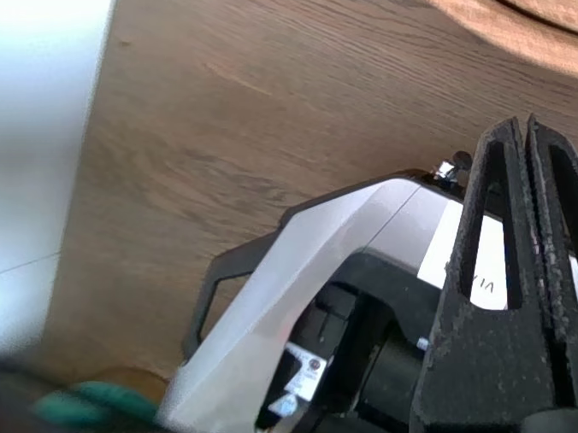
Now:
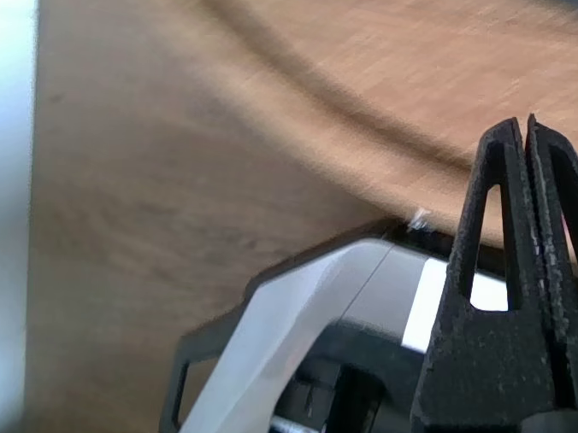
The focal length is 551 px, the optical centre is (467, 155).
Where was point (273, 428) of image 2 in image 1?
[286, 351]
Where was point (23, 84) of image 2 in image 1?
[99, 26]
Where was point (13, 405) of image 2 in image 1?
[36, 322]
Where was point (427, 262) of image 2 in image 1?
[448, 204]
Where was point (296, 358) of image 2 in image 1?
[317, 284]
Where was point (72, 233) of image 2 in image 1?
[116, 169]
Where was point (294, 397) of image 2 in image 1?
[310, 322]
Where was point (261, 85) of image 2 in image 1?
out of view
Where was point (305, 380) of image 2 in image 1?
[322, 307]
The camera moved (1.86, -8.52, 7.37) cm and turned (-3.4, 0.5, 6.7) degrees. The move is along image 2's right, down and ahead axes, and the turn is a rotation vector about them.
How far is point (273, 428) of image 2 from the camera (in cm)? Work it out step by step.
In image 1: (286, 351)
Lens distortion: small
Without the rotation = (286, 351) rotated by (3.4, -0.5, -6.7) degrees = (306, 335)
Parallax in y = 335 − 428 = -93 px
Pixels from centre = 335 − 155 = 180 px
Depth = (focal length × move down − pixels from centre × move ahead) ÷ parallax = (551 × (-8.52) − 180 × 7.37) ÷ (-93) = (-4694.52 − 1326.6) ÷ (-93) = -6021.12 ÷ (-93) = 64.7 cm
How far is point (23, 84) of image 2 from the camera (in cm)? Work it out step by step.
In image 1: (99, 26)
Lens distortion: too large to triangulate
Depth by eye ≈ 78.9 cm
